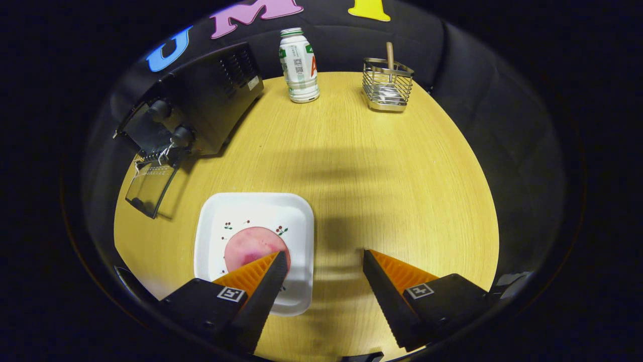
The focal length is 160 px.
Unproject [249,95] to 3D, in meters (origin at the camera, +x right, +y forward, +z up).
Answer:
(-0.162, 0.273, 0.228)

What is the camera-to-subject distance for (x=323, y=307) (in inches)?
4.95

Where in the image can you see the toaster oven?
(200, 100)

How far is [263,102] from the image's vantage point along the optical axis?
0.319m

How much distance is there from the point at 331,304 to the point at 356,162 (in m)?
0.197

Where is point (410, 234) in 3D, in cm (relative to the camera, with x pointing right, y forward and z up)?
(9.4, 15.8, -5.9)

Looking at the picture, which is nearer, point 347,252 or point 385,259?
point 385,259

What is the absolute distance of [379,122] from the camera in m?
0.247

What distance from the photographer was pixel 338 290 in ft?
0.443

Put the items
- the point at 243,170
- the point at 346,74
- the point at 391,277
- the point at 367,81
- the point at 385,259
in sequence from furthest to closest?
the point at 346,74 > the point at 367,81 > the point at 243,170 > the point at 385,259 > the point at 391,277

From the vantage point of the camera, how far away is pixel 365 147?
0.221m

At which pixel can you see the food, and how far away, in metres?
(248, 246), 0.165 metres

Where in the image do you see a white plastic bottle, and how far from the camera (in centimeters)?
(299, 65), 20.7 centimeters

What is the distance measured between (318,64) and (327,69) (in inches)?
1.80

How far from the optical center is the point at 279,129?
0.256 metres

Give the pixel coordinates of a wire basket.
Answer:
(388,83)

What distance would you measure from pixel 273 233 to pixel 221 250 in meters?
0.079

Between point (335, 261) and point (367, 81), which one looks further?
point (367, 81)

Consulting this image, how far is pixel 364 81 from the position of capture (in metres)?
0.262

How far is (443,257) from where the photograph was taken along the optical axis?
5.41 inches

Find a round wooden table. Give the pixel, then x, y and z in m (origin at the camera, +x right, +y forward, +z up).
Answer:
[382,166], at (0.074, 0.204, 0.032)

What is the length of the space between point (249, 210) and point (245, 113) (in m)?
0.267

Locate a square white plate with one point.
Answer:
(251,211)
